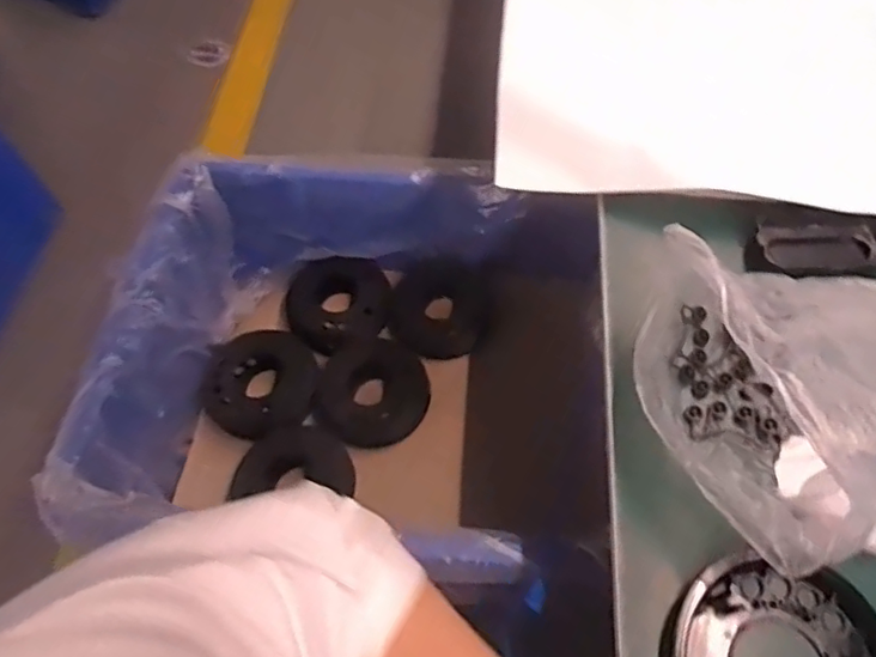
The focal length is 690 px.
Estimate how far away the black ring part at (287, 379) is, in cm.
84.1
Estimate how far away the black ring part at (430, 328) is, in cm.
89.3
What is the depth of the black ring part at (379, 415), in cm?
86.0
